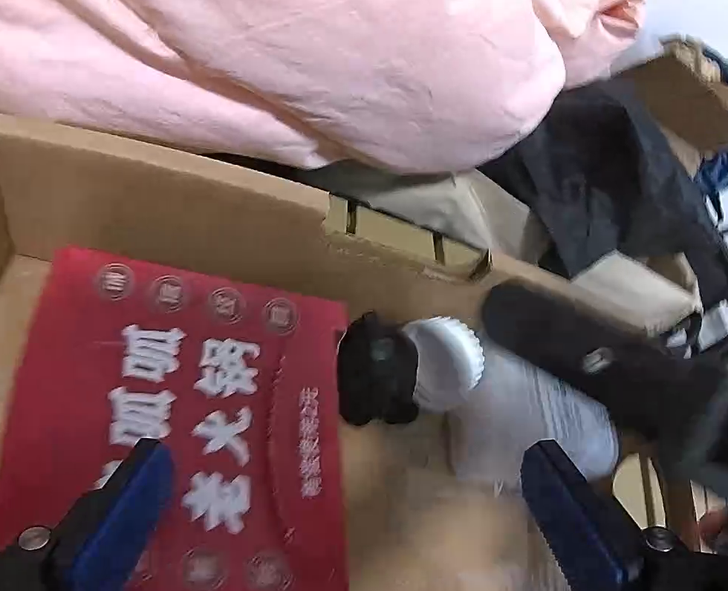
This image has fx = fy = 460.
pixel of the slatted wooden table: Not in the image
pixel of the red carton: column 201, row 424
